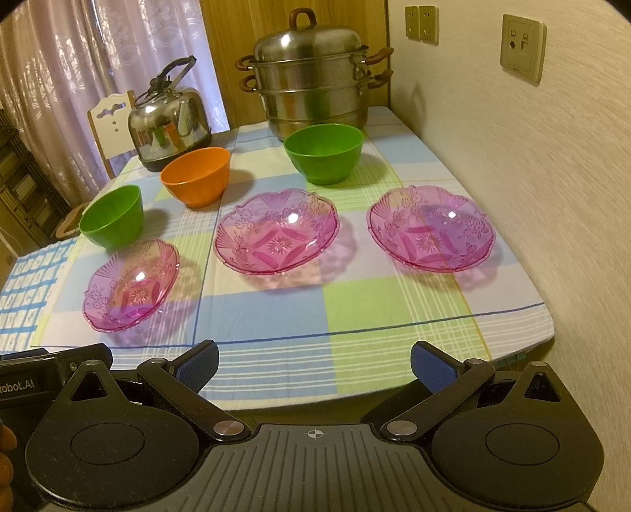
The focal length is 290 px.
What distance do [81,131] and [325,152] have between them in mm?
1880

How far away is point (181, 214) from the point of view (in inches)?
21.39

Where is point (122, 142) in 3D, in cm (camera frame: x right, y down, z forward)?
(-118.7, -80.5, 142.0)

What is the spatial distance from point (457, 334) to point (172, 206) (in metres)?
0.57

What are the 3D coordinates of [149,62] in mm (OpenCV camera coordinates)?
(-939, -1202, 1171)

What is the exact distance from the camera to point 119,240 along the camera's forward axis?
46.4 cm

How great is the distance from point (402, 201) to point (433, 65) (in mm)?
354

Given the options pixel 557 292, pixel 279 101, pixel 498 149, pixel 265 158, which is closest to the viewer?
pixel 557 292

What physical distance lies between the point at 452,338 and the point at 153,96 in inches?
32.90

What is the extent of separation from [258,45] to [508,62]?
0.52 m

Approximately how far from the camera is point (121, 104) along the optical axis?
125.8 centimetres

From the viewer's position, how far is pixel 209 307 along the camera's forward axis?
381 mm

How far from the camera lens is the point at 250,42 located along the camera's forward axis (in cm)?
62.2

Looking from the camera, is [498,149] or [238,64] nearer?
[498,149]

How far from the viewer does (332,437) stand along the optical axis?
55 millimetres

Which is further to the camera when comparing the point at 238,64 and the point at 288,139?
the point at 238,64

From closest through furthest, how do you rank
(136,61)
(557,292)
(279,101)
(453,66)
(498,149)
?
(557,292) < (498,149) < (453,66) < (279,101) < (136,61)

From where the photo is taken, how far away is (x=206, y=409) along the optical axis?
63mm

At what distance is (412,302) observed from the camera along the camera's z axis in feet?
1.14

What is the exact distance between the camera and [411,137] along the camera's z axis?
2.124 feet

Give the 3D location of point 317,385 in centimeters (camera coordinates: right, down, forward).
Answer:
(0.4, 11.9, 29.5)

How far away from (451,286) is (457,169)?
29.5cm
